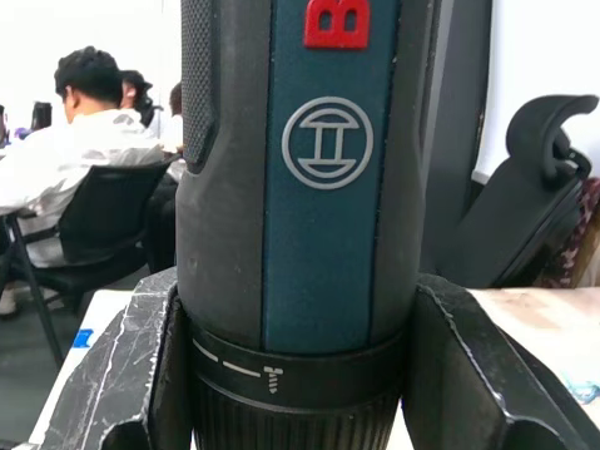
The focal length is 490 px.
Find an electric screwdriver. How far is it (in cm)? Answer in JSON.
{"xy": [300, 203], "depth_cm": 6.4}
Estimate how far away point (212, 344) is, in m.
0.073
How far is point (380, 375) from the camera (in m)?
0.075
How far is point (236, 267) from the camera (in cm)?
6.7
